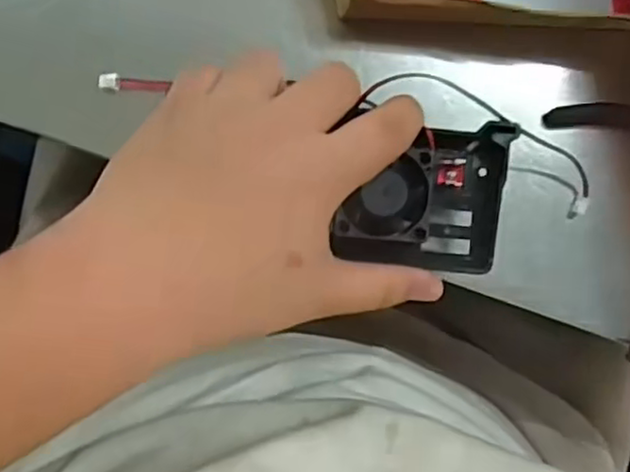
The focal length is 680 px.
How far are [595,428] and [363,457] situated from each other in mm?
236

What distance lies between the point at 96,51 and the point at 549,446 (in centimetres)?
41.4

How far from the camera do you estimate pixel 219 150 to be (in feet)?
0.841

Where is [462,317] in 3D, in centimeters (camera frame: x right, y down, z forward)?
(10.4, 5.6, 47.6)

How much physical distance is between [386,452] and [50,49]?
36.0 centimetres

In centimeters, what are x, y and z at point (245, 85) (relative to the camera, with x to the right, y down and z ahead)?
(-2.8, -6.1, 27.1)

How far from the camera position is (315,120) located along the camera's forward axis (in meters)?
0.264

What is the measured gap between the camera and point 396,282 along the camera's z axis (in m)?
0.284

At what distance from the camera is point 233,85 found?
0.887ft

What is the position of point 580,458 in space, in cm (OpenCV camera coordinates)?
(17.2, 14.3, 44.2)

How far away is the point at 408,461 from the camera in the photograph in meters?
0.315

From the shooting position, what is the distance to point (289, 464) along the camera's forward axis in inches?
11.33

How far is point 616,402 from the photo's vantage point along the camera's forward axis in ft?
1.522

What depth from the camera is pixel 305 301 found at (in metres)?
0.264

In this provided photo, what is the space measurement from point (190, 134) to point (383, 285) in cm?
9.9

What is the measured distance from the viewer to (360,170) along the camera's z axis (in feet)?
0.872
